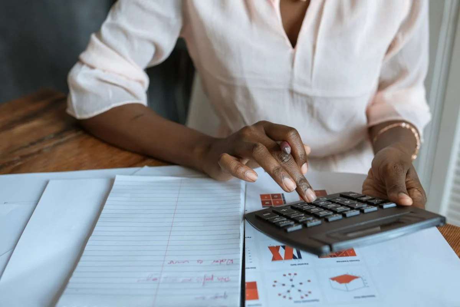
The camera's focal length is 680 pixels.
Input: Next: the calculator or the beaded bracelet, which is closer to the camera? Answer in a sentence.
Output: In the comparison between the calculator and the beaded bracelet, the closer to the camera is the calculator.
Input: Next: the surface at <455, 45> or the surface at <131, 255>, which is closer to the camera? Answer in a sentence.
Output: In the comparison between the surface at <455, 45> and the surface at <131, 255>, the closer to the camera is the surface at <131, 255>.
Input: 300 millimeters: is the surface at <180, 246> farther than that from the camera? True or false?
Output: True.
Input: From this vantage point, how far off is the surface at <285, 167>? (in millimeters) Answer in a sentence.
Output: The estimated depth of the surface at <285, 167> from the camera is 770 millimeters.
